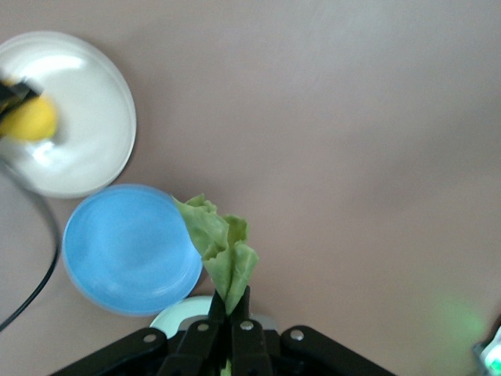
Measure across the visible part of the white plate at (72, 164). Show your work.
Actual span ≈ 20.0 cm
Edges: (68, 35), (68, 197)
Span in the image = 197 - 35 = 162 px
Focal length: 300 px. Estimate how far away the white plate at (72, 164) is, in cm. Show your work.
Distance = focal length * actual span / span in the image = 300 * 20.0 / 162 = 37.0 cm
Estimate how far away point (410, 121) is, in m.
0.401
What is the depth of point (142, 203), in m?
0.394
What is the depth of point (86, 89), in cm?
36.9
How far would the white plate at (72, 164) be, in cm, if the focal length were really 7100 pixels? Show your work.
Distance = focal length * actual span / span in the image = 7100 * 20.0 / 162 = 876.5 cm
